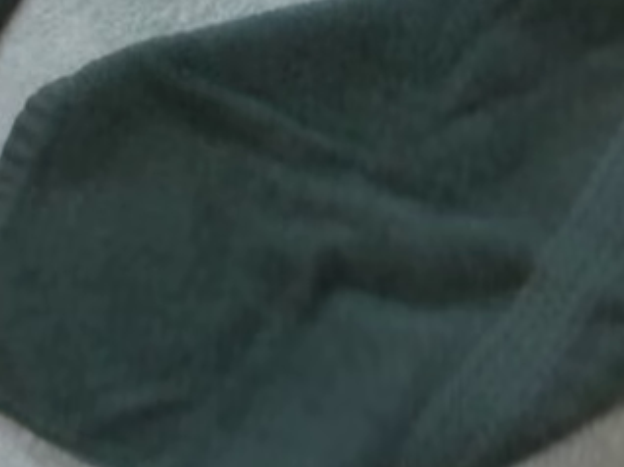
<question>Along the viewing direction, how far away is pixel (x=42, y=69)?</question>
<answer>53.1 cm</answer>
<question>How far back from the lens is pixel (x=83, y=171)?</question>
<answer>51.0 cm</answer>
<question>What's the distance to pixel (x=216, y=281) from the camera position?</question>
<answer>48.0 cm</answer>
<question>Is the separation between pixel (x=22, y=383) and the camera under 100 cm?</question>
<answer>Yes</answer>
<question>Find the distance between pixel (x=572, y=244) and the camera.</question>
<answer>45.1 cm</answer>
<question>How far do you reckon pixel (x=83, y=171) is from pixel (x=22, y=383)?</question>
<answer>9.1 cm</answer>
